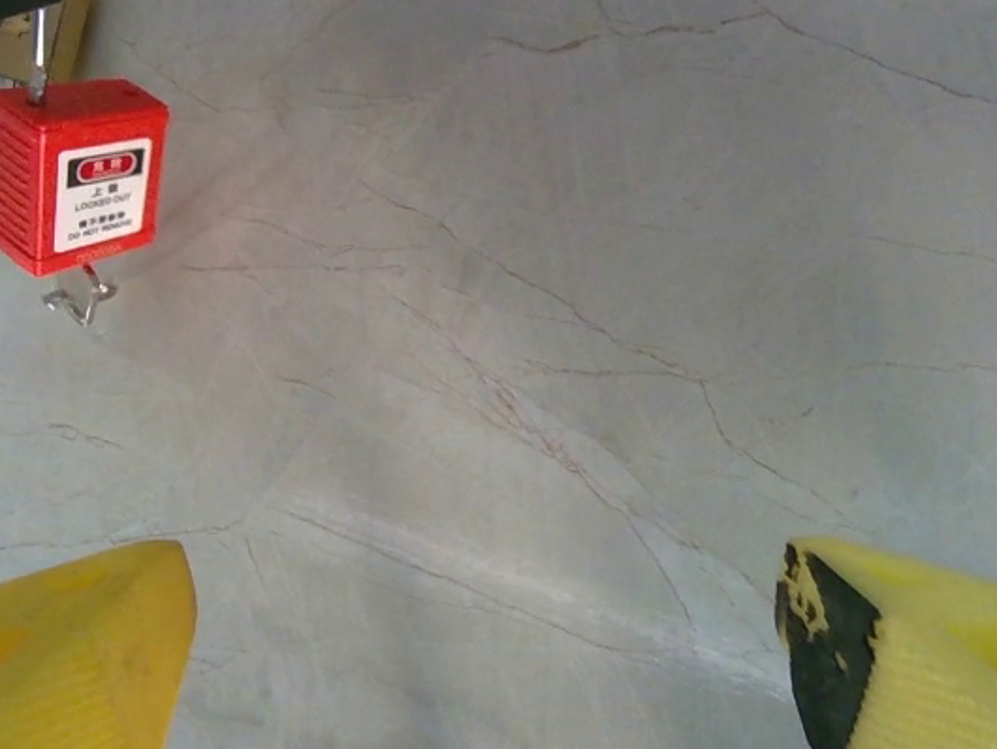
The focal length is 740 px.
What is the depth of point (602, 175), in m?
0.183
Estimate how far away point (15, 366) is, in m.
0.258
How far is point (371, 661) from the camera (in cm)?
20.2
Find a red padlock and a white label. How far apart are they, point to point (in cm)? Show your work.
Red padlock: at (76, 155), depth ~ 18.5 cm
White label: at (106, 175), depth ~ 19.7 cm
Difference in the image plane ~ 0.4 cm
Depth difference = 19.7 - 18.5 = 1.2 cm
Distance = sqrt(difference in the image plane**2 + depth difference**2) = sqrt(0.4**2 + 1.2**2) = 1.3 cm
